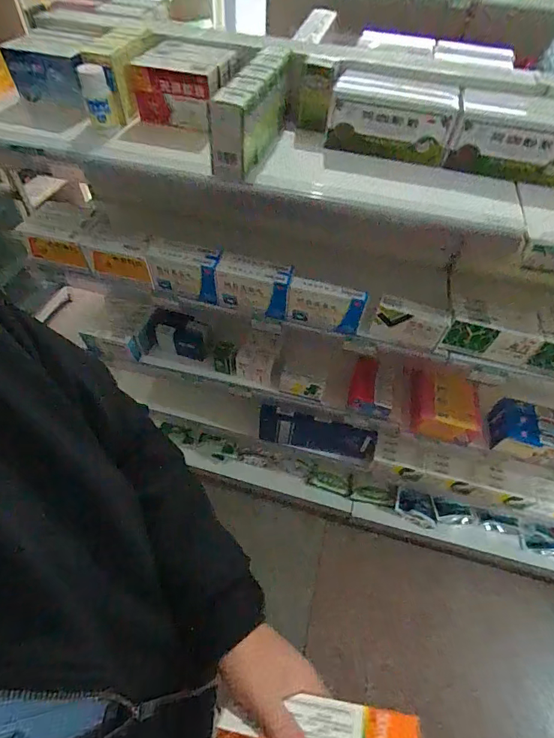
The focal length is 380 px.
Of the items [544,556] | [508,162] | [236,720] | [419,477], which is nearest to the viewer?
[236,720]

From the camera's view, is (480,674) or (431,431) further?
(480,674)

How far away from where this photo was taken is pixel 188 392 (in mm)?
1038

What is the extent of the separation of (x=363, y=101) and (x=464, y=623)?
4.752 ft

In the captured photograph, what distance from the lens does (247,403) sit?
39.61 inches

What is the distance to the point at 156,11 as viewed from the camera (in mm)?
664

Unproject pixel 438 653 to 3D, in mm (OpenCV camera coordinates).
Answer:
(506, 892, 1195)

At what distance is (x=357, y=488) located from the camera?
1320 millimetres

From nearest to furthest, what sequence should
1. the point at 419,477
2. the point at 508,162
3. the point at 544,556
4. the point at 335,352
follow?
the point at 508,162, the point at 335,352, the point at 419,477, the point at 544,556

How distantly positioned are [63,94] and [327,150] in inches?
17.19

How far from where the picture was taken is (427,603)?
4.157 feet

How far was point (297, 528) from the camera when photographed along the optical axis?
1.39 meters

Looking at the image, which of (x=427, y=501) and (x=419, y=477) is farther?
(x=427, y=501)

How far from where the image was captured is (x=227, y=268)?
66.0 cm

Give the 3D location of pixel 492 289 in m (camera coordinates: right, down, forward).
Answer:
(0.438, -0.163, 0.775)

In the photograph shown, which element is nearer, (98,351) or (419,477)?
(98,351)

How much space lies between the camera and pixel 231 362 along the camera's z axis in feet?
3.14

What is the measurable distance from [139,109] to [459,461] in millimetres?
1067

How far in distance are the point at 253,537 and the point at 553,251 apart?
1272 millimetres

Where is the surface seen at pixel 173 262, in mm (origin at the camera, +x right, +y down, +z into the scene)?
(-183, -190, 676)

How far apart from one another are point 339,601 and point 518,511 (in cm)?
66.9

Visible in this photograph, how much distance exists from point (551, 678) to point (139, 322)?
5.106ft

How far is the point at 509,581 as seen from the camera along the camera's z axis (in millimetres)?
1228
